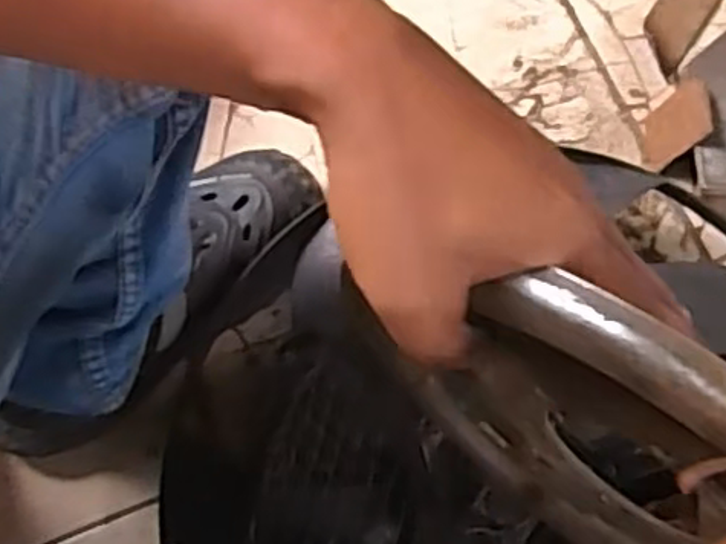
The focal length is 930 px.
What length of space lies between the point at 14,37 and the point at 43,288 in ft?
0.550

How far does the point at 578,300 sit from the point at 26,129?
0.757ft

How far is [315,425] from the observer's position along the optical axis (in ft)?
1.896

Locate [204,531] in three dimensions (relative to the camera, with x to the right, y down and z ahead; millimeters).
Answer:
(-98, 164, 637)

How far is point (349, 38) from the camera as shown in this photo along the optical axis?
0.270 meters

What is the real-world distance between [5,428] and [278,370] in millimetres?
183

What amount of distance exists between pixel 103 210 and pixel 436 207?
0.719 feet

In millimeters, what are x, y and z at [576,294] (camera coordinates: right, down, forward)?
(65, 7, 276)

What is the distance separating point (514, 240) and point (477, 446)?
271mm

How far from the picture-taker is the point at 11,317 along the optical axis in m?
0.441

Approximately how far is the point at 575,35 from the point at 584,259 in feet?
1.856

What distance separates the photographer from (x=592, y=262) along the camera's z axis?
288 mm

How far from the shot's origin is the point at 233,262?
2.246ft

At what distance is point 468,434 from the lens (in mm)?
522

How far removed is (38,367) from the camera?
589 mm

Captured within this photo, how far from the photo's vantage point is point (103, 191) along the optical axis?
43.0cm

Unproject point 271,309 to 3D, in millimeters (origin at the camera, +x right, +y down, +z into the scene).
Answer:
(-67, 27, 735)

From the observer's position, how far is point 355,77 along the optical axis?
26.7 centimetres
